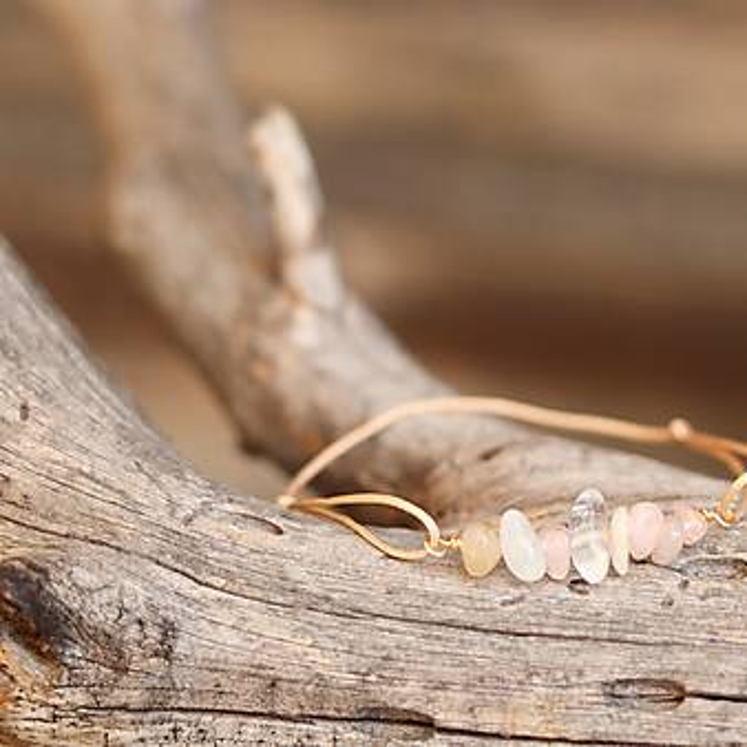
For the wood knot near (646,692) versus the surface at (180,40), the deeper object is the surface at (180,40).
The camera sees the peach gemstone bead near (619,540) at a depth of 33.0 cm.
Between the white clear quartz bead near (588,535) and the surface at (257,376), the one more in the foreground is the white clear quartz bead near (588,535).
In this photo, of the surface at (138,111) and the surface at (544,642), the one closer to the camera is the surface at (544,642).
